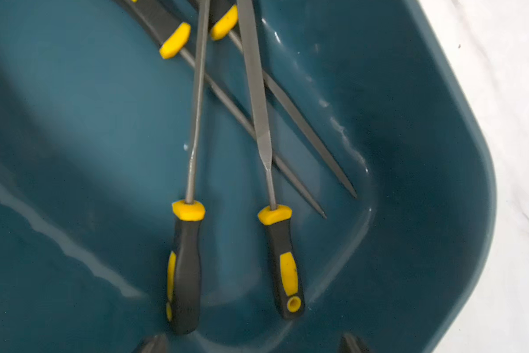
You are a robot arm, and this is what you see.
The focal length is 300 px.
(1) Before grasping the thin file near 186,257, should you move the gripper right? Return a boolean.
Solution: False
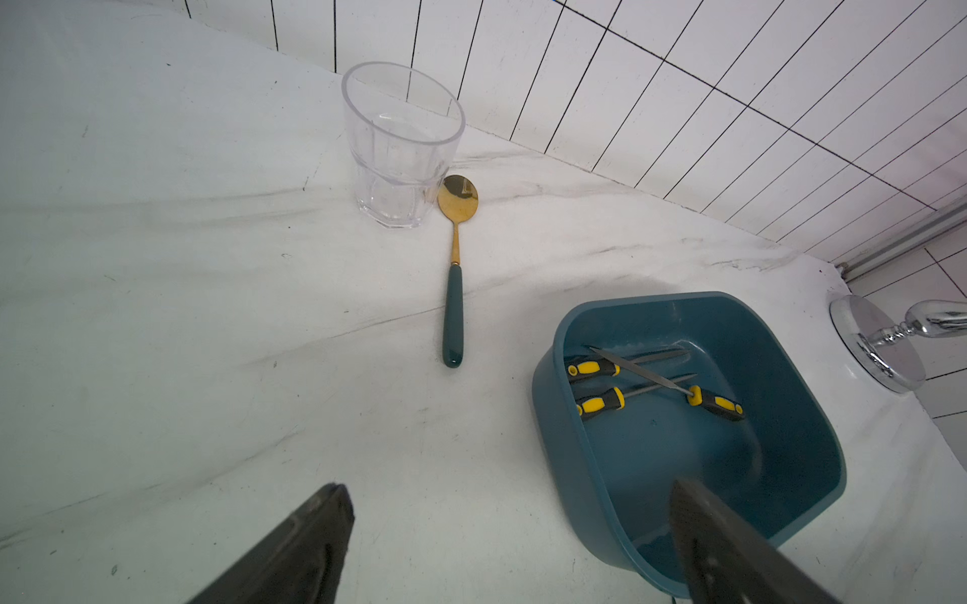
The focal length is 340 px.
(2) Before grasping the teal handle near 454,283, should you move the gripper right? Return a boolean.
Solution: False
